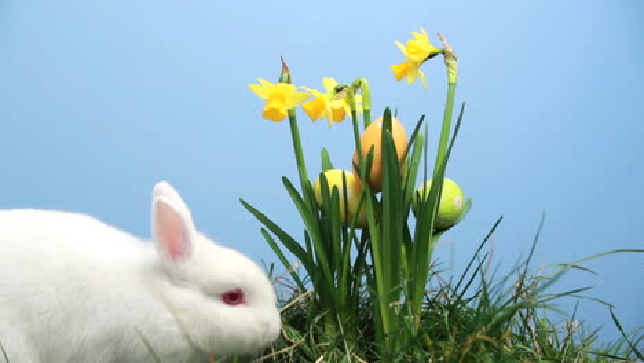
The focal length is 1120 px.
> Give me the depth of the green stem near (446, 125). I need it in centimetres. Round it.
84 cm
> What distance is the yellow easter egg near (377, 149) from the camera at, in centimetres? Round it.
84 cm
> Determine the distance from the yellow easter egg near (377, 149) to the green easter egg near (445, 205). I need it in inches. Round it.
3 in
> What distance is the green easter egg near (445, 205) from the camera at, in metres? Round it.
0.87 m
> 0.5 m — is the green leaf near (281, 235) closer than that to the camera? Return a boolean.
False
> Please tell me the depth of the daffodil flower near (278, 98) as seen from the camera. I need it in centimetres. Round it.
85 cm
